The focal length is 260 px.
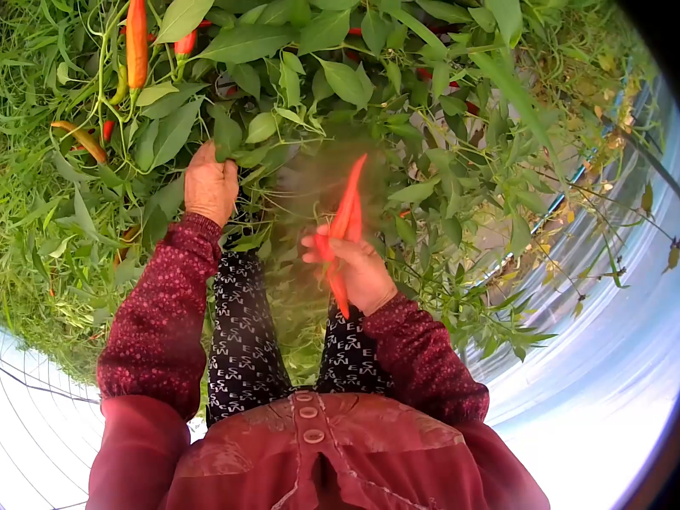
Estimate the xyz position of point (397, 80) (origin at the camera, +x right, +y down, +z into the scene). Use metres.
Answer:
(0.082, -0.224, 0.279)

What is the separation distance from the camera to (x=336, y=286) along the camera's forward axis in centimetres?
36.8

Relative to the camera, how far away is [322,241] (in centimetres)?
34.6

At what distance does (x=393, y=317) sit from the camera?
1.040 feet

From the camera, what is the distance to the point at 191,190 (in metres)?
0.272

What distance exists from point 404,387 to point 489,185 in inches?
13.12

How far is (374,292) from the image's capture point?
0.334 metres

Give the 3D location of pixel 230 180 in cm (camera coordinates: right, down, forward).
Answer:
(-13.4, -9.4, 29.5)

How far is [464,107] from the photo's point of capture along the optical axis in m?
0.308

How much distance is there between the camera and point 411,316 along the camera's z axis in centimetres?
33.3

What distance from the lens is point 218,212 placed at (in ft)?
0.935

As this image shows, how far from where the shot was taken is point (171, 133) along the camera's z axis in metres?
0.203

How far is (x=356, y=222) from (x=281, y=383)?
0.335 m

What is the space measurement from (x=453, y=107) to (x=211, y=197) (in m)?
0.346

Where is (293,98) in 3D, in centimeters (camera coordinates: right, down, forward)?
(-4.3, -16.2, 23.3)
